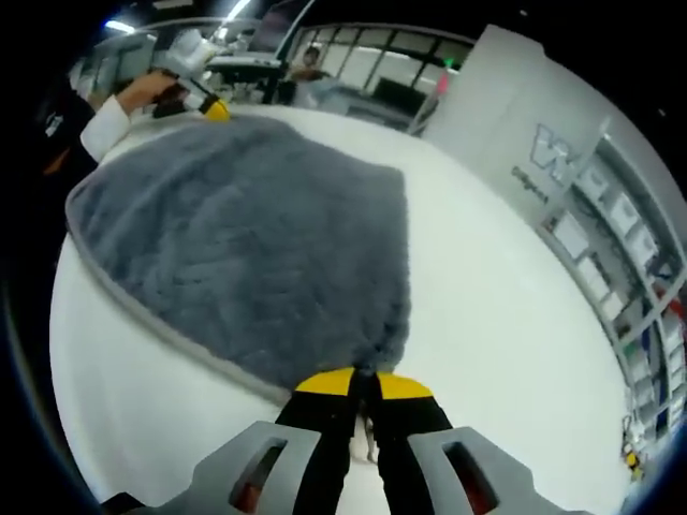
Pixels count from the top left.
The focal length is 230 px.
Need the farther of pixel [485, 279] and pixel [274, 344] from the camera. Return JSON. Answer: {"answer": "pixel [485, 279]"}
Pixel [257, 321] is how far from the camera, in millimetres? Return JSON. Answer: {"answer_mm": 117}
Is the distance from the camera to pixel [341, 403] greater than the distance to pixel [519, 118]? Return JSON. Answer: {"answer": false}
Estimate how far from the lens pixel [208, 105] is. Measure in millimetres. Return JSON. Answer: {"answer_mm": 233}
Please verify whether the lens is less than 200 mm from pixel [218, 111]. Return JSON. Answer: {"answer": false}
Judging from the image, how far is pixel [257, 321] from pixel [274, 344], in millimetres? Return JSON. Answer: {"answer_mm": 17}
